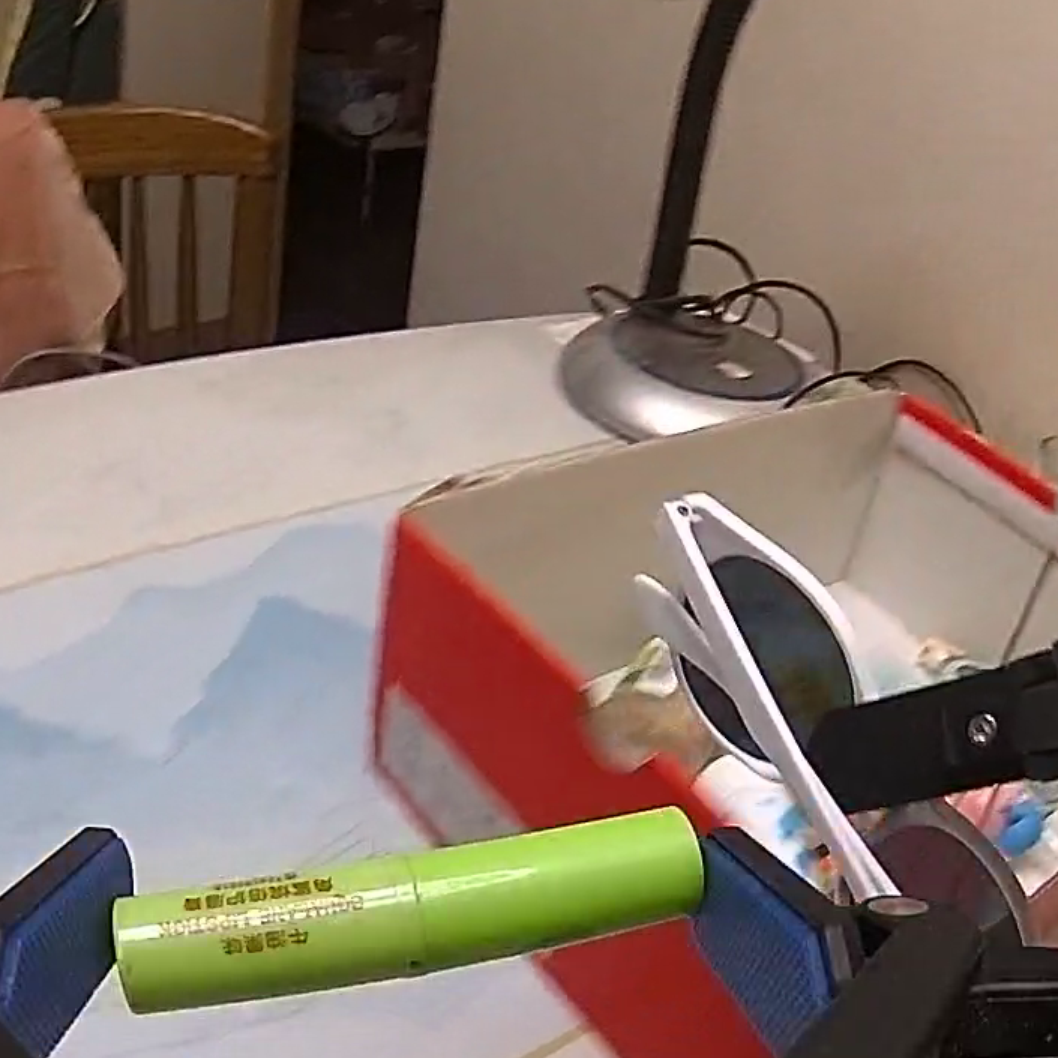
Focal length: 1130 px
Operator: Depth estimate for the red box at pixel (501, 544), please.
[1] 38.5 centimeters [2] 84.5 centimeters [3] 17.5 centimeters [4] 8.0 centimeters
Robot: 1
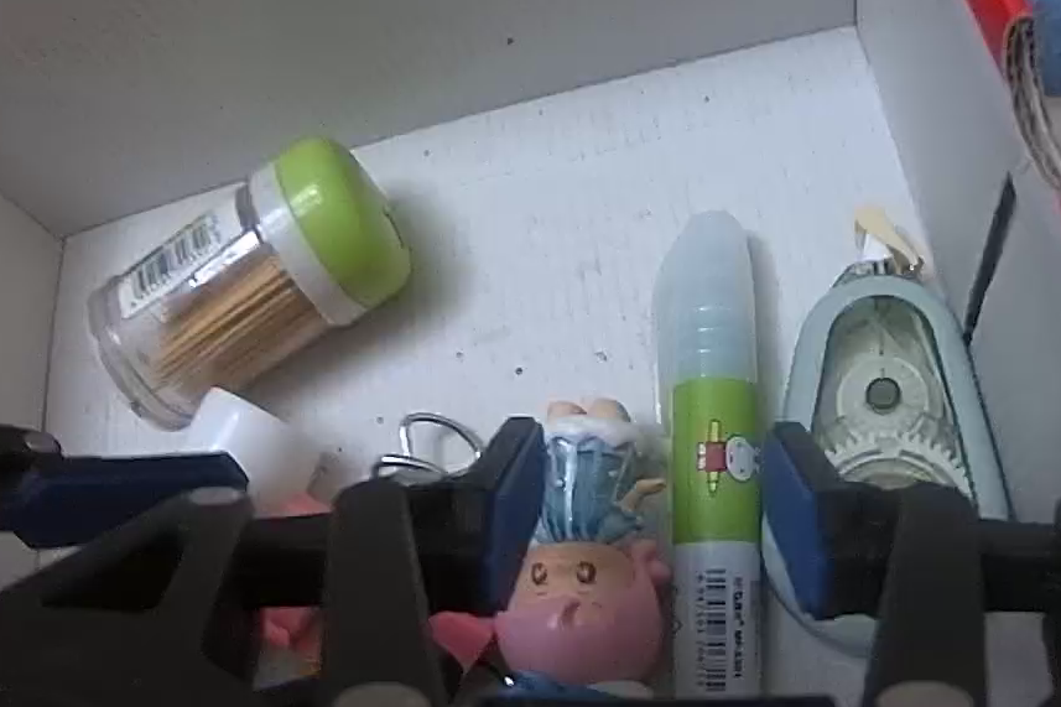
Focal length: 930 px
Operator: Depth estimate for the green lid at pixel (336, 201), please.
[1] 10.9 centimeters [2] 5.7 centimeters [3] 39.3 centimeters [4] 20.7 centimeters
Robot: 4
